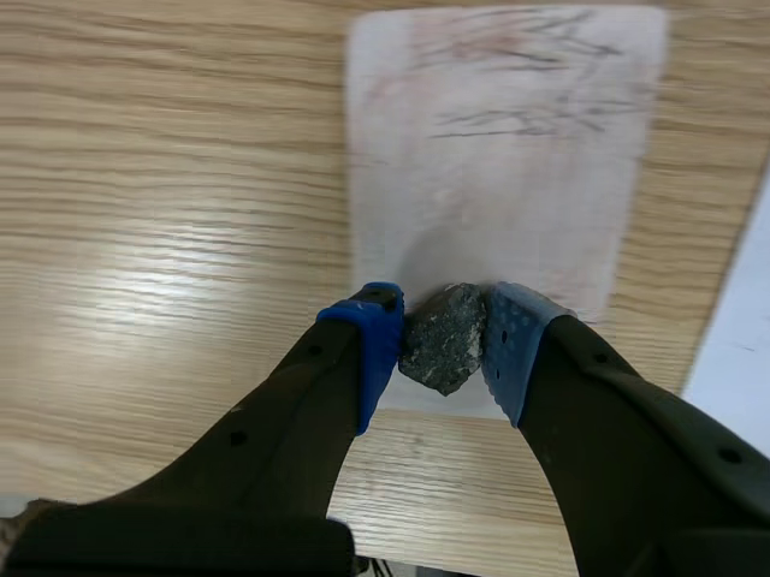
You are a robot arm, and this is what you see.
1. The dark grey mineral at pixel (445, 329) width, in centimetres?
2.1 centimetres, roughly.
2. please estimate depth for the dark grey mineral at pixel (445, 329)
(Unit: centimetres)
Its depth is about 12.6 centimetres.
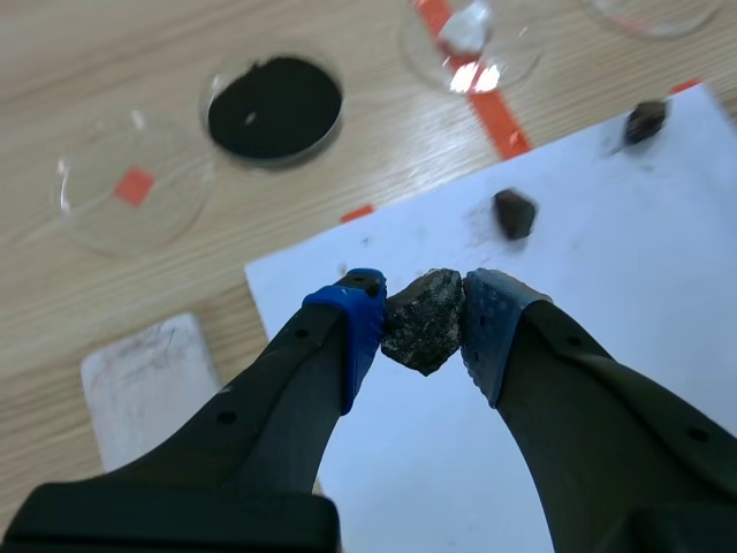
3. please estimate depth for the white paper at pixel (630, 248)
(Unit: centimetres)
Its depth is about 24.6 centimetres.
